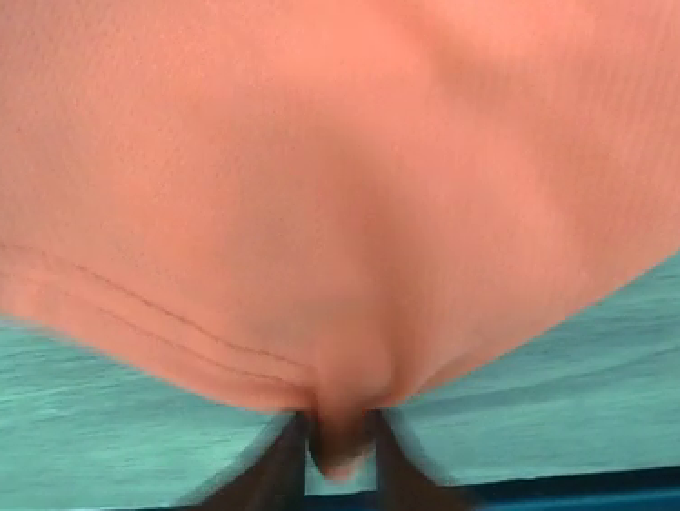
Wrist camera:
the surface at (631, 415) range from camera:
5.8 in
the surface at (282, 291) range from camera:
4.9 in
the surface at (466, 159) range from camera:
4.3 in
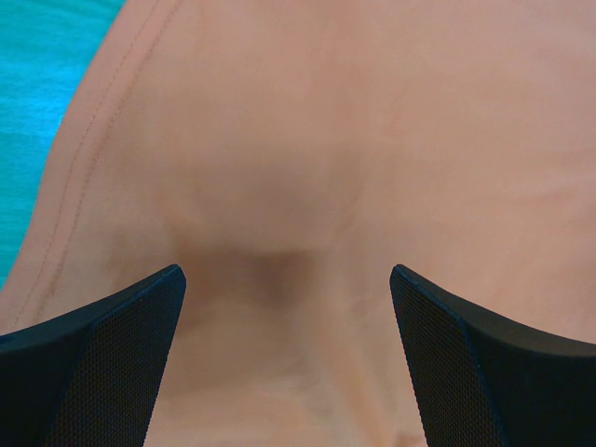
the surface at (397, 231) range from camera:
7.7 in
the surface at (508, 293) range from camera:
8.6 in
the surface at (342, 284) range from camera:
7.7 in
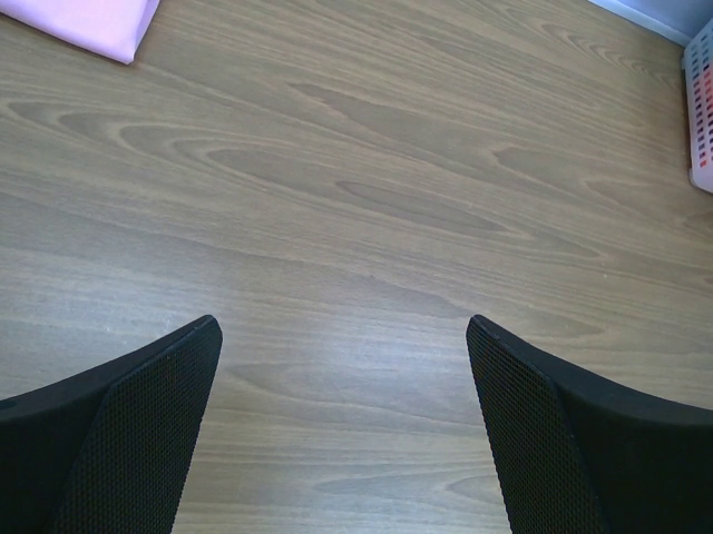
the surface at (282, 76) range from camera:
13.3 in
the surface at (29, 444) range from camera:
2.6 in
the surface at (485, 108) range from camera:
15.8 in
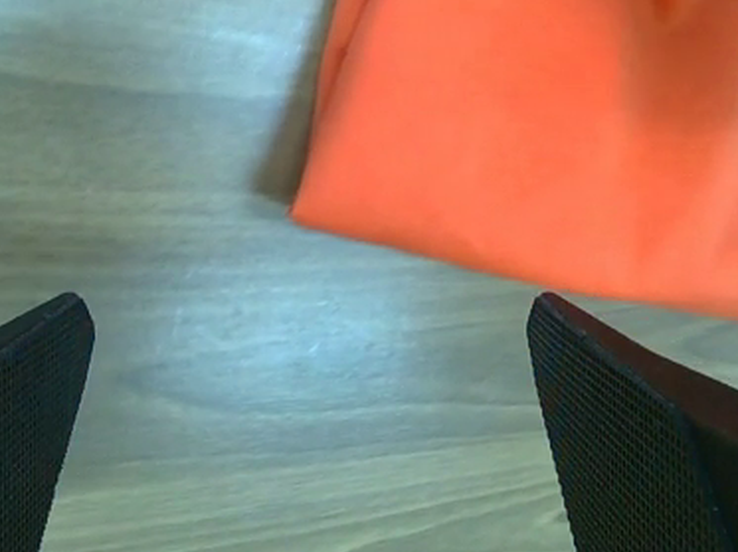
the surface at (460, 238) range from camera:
8.8 in
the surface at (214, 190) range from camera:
8.3 in
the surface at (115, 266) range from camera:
8.0 in
